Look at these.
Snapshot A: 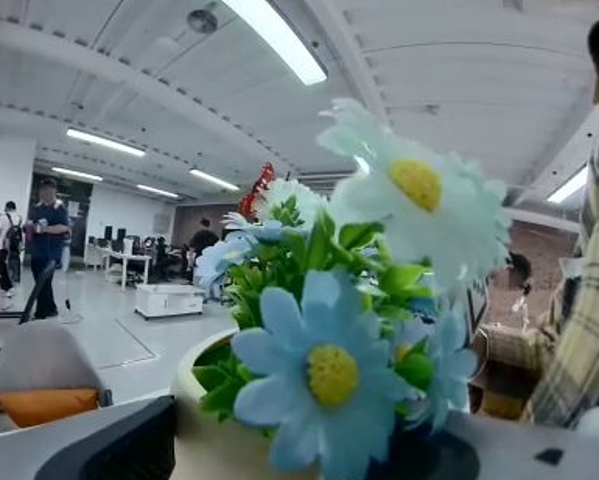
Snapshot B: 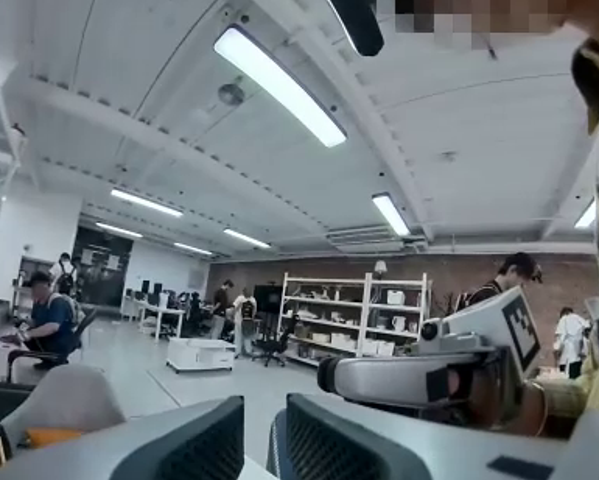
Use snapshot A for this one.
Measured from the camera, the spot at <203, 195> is 4.65 meters away.
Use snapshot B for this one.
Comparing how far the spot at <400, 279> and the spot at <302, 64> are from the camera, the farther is the spot at <400, 279>.
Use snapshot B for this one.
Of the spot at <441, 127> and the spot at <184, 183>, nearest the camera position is the spot at <441, 127>.
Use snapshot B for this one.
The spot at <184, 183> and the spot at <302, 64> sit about 2.61 meters from each other.
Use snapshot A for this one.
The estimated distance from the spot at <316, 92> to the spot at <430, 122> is 1.35 meters.
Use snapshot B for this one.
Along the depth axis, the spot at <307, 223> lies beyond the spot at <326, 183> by 1.17 meters.
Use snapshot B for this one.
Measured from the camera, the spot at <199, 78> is 1.81 meters away.
